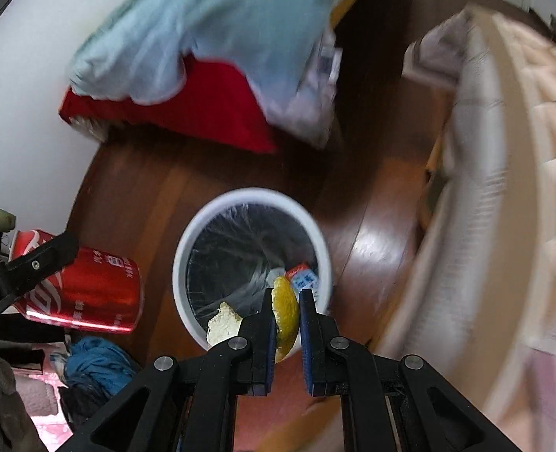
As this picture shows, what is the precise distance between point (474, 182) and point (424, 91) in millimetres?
703

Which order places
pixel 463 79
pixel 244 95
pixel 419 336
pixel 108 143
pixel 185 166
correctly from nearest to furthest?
1. pixel 419 336
2. pixel 463 79
3. pixel 244 95
4. pixel 185 166
5. pixel 108 143

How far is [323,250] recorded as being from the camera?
0.284 m

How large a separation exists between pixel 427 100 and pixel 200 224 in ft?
2.416

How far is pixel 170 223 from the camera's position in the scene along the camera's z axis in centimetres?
79.6

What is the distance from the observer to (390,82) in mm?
638

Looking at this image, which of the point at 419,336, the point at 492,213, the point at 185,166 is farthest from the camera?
the point at 185,166

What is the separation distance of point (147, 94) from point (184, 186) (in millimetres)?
430

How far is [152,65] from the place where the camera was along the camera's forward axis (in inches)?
12.18

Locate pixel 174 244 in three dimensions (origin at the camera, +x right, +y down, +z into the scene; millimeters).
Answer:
(-348, 59, 760)

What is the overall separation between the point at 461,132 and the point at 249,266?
43.8 cm

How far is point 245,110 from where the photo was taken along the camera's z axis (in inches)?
18.00

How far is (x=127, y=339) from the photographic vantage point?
742 millimetres

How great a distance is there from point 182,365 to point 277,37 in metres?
0.292

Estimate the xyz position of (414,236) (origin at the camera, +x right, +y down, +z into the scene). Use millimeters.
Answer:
(319, 23, 501)

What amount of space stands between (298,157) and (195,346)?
63.5 cm

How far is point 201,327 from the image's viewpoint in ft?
1.115

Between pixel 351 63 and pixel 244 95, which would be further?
pixel 351 63

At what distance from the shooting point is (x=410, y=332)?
141 millimetres

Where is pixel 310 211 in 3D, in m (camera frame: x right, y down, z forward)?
(0.083, -0.037, 0.614)

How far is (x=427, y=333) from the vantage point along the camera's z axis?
4.52 inches

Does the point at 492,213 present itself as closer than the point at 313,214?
Yes

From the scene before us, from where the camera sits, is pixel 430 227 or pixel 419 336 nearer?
pixel 419 336
